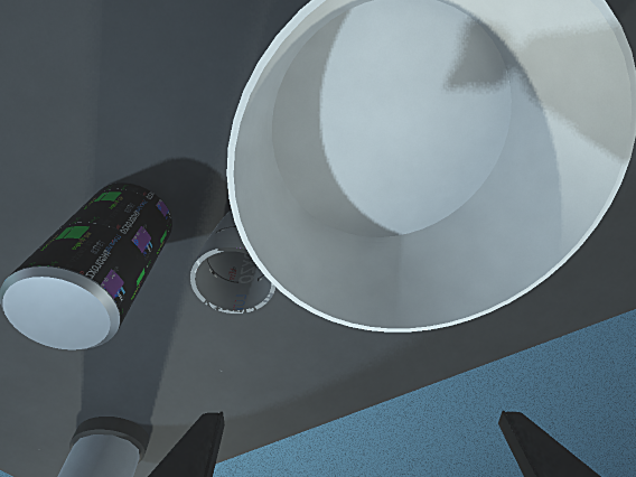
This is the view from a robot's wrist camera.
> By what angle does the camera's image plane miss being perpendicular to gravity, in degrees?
~32°.
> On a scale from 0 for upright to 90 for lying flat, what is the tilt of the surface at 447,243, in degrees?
~9°.
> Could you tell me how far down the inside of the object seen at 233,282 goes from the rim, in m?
~0.069 metres.
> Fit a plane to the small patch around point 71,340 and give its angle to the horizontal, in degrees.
~0°.
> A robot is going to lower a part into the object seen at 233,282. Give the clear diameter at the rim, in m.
~0.054 metres.
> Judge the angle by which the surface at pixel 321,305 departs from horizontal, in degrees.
~82°.
